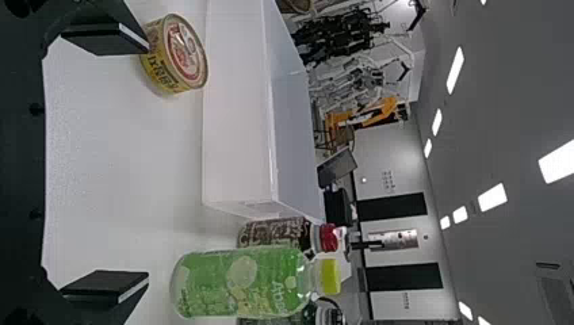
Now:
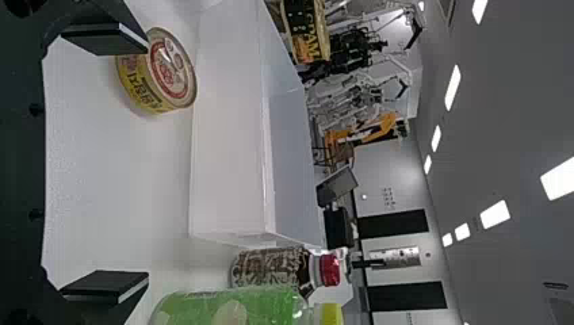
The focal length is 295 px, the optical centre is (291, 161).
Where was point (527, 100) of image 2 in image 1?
[529, 84]
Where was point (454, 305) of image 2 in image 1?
[449, 285]
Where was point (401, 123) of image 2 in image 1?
[402, 107]
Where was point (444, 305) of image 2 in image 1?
[440, 285]
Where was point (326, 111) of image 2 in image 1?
[327, 94]
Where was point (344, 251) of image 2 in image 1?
[343, 230]
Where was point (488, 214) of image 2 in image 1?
[485, 197]
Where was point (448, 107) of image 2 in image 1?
[450, 91]
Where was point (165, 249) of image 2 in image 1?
[183, 215]
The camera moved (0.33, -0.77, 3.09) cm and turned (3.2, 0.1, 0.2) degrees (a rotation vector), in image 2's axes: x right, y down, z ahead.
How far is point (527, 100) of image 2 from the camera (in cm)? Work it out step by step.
In image 1: (529, 84)
Lens distortion: small
With the camera's turn undone = (529, 84) rotated by (-3.2, -0.1, -0.2) degrees = (525, 101)
Shift in x = 525 - 527 = -2 px, too small to triangulate
Depth by eye ≈ 326.7 cm
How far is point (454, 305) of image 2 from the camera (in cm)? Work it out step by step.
In image 1: (449, 285)
Lens distortion: small
With the camera's turn undone = (449, 285) rotated by (-3.2, -0.1, -0.2) degrees = (453, 304)
Shift in x = 453 - 454 = -1 px, too small to triangulate
Depth by eye ≈ 801.4 cm
